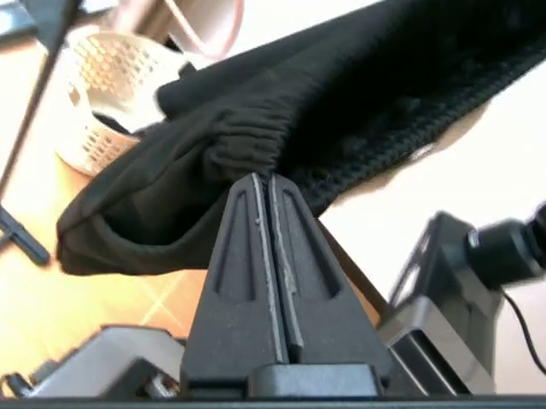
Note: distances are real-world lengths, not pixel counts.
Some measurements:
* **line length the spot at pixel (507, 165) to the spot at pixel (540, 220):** 98.4 centimeters
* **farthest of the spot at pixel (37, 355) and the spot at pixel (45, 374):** the spot at pixel (37, 355)
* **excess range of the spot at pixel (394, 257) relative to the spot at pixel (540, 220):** 123.7 centimeters
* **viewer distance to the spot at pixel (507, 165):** 135.6 centimeters
